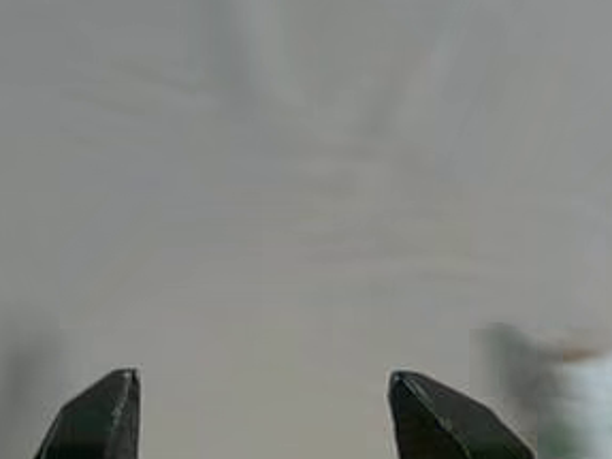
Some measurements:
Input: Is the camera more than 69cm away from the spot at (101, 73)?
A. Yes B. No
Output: B
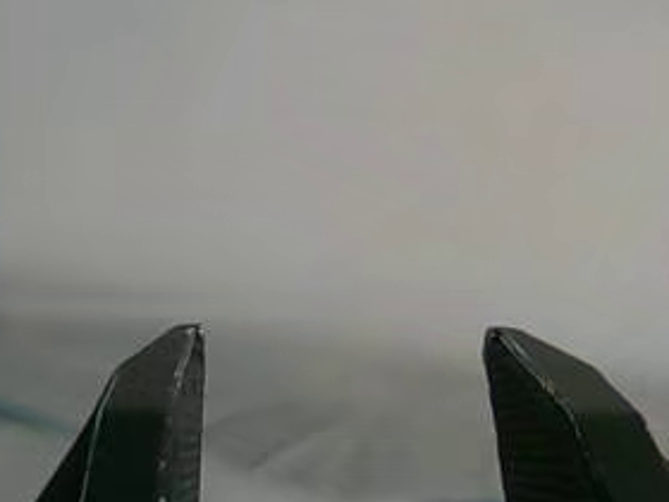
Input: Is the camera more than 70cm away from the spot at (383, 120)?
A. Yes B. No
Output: B
